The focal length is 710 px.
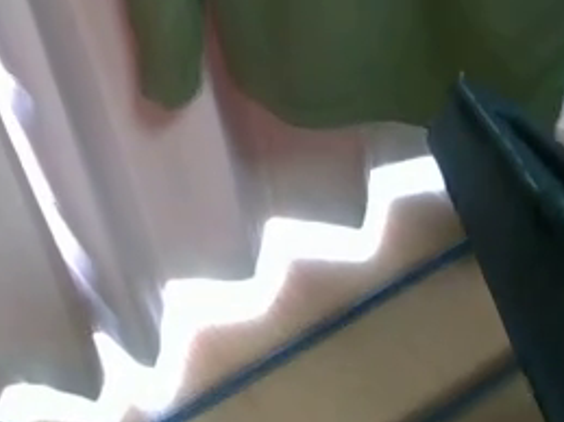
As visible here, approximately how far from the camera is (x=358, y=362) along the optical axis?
0.928m

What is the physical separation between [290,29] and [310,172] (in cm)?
38.7

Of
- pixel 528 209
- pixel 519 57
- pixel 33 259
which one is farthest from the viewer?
pixel 33 259

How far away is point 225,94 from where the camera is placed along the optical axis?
0.744m

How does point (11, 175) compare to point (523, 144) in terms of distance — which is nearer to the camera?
point (523, 144)

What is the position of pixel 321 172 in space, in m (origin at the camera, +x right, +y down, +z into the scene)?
(0.046, -0.051, 0.952)

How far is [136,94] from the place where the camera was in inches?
27.15

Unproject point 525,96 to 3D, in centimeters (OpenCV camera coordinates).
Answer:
(18.0, -8.9, 58.3)

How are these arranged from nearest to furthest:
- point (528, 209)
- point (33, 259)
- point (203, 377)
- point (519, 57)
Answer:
point (528, 209) → point (519, 57) → point (33, 259) → point (203, 377)

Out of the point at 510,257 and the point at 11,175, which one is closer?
the point at 510,257

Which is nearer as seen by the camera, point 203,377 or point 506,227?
point 506,227

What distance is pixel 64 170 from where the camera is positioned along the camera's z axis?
0.656 m

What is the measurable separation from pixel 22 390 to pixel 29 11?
0.554 metres

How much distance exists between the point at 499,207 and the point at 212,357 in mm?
822

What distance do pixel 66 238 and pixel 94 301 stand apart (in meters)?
0.119

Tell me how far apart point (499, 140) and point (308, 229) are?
88.5 centimetres

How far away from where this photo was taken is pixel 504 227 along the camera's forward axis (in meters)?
0.146

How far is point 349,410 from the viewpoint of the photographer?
0.891 meters

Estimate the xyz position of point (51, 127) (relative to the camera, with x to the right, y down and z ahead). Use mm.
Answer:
(-207, -75, 614)

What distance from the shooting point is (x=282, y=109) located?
0.634 metres

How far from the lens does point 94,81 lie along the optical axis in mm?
662

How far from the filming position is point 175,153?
779mm

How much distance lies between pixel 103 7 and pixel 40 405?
54.1 centimetres
